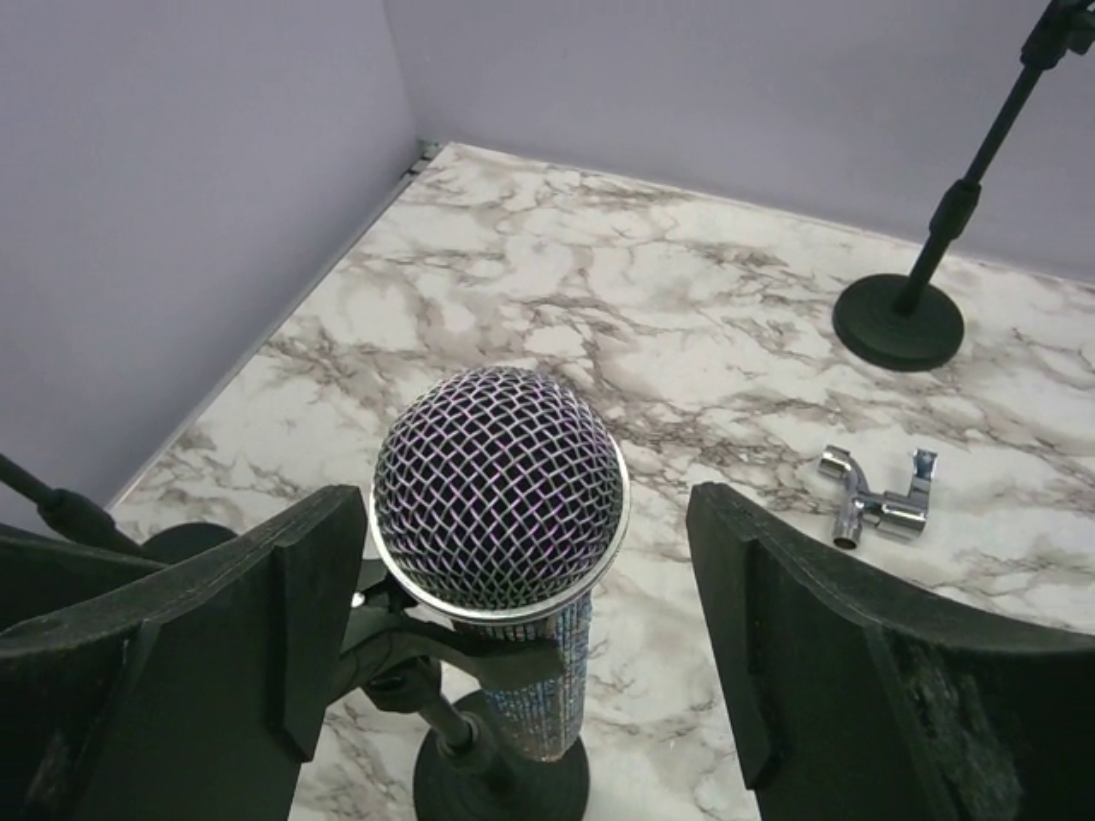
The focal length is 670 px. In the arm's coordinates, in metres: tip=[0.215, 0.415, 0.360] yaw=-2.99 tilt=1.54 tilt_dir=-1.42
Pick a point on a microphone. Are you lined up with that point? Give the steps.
Microphone: pixel (500, 488)
Spot straight below the gripper: (524, 503)
Gap right in the image ≈ -0.001 m
Gap up in the image ≈ -0.012 m (as if seen from straight overhead; perspective puts the point's pixel above the landing spot)
Image right, in the arm's axes = (cos(yaw), sin(yaw)) = (cos(-2.99), sin(-2.99)) = (-0.989, -0.151)
Image up, in the arm's axes = (-sin(yaw), cos(yaw)) = (0.151, -0.989)
Move = gap right · image right + gap up · image up = -0.001 · (-0.989, -0.151) + (-0.012) · (0.151, -0.989) = (-0.001, 0.012) m
New position = tip + move = (0.215, 0.415) + (-0.001, 0.012) = (0.214, 0.427) m
Distance to move = √((-0.001)² + 0.012²) = 0.012 m
Lined up (within 0.02 m)? 0.012 < 0.02, so yes
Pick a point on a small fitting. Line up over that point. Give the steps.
Small fitting: pixel (900, 515)
Spot straight below the gripper: (524, 503)
Gap right in the image ≈ 0.230 m
Gap up in the image ≈ 0.158 m
Image right, in the arm's axes = (cos(yaw), sin(yaw)) = (cos(-2.99), sin(-2.99)) = (-0.989, -0.151)
Image up, in the arm's axes = (-sin(yaw), cos(yaw)) = (0.151, -0.989)
Move = gap right · image right + gap up · image up = 0.230 · (-0.989, -0.151) + 0.158 · (0.151, -0.989) = (-0.204, -0.191) m
New position = tip + move = (0.215, 0.415) + (-0.204, -0.191) = (0.011, 0.224) m
Distance to move = √((-0.204)² + (-0.191)²) = 0.279 m
Lined up before moving (within 0.02 m)? 0.279 ≥ 0.02, so no
